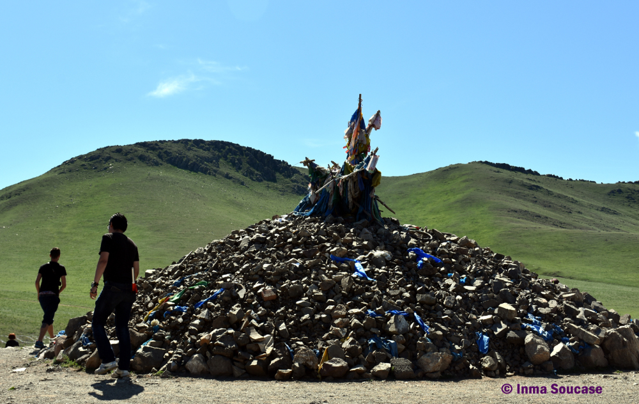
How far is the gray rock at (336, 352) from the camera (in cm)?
728.9
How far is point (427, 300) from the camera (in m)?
8.531
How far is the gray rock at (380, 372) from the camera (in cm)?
704.3
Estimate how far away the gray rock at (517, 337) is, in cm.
817.2
